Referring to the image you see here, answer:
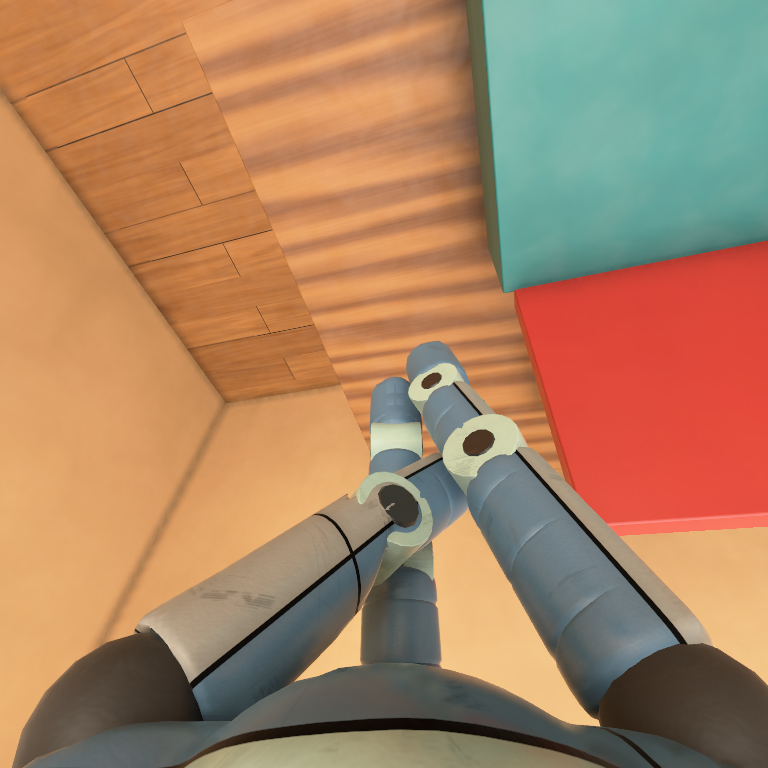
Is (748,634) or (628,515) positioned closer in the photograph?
(628,515)

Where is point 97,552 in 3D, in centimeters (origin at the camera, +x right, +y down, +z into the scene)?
(-86.9, 51.1, 119.5)

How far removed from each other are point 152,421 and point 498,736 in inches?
66.73

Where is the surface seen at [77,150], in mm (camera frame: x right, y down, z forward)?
(-950, -724, 1220)

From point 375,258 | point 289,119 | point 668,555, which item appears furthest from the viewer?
point 668,555

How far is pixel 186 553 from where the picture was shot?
1321 millimetres

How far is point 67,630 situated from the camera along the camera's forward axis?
108.1 cm

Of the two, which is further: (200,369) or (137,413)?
(200,369)

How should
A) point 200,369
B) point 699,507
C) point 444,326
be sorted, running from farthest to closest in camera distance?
point 200,369
point 444,326
point 699,507

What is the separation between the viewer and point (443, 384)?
110mm

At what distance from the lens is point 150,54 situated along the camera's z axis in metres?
1.05

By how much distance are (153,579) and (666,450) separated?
1.50 meters

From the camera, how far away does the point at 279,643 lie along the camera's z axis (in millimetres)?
53

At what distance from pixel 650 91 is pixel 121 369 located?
156.2 cm

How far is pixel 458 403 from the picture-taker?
10.0 centimetres

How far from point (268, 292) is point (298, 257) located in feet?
3.40

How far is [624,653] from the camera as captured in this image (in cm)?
4.6

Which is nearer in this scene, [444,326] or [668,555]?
[444,326]

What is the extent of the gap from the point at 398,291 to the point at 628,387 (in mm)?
334

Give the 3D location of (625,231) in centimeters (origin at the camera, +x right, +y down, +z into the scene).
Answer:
(23.0, -14.6, 37.6)

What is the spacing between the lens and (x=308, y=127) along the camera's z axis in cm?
43.9

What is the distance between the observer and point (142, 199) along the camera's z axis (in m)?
1.31

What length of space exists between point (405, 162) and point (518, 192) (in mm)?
160
